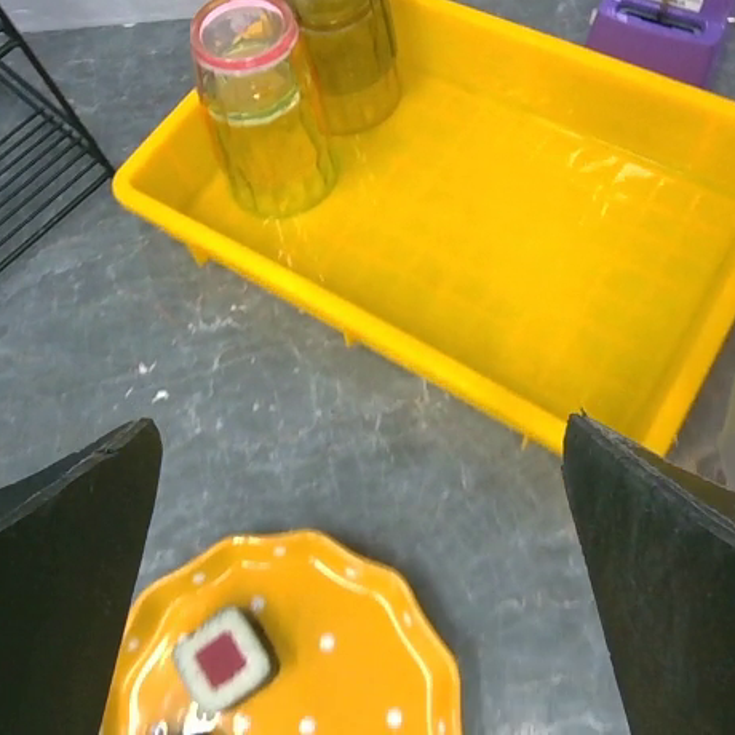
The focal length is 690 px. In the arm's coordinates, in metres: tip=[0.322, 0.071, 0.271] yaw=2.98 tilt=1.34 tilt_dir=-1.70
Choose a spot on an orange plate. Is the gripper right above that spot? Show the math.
Orange plate: at (366, 679)
Where the gripper would land: (423, 588)
Error right in the picture: about -0.030 m
Error up in the picture: about -0.045 m
Picture right, in the arm's axes = (cos(yaw), sin(yaw)) = (cos(2.98), sin(2.98)) = (-0.987, 0.161)
Picture up, in the arm's axes = (-sin(yaw), cos(yaw)) = (-0.161, -0.987)
Move = error right * picture right + error up * picture up = -0.030 * (-0.987, 0.161) + (-0.045) * (-0.161, -0.987) = (0.037, 0.040) m
New position = tip + move = (0.322, 0.071) + (0.037, 0.040) = (0.359, 0.111) m
Length of the move = sqrt(0.037^2 + 0.040^2) = 0.054 m
Lined up (within 0.02 m)? 0.054 >= 0.02, so no
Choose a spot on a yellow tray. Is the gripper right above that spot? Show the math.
Yellow tray: at (531, 246)
Where the gripper would land: (423, 588)
Error right in the picture: about 0.081 m
Error up in the picture: about 0.216 m
Picture right, in the arm's axes = (cos(yaw), sin(yaw)) = (cos(2.98), sin(2.98)) = (-0.987, 0.161)
Picture up, in the arm's axes = (-sin(yaw), cos(yaw)) = (-0.161, -0.987)
Move = error right * picture right + error up * picture up = 0.081 * (-0.987, 0.161) + 0.216 * (-0.161, -0.987) = (-0.115, -0.200) m
New position = tip + move = (0.322, 0.071) + (-0.115, -0.200) = (0.207, -0.129) m
Length of the move = sqrt((-0.115)^2 + (-0.200)^2) = 0.231 m
Lined up (within 0.02 m)? 0.231 >= 0.02, so no
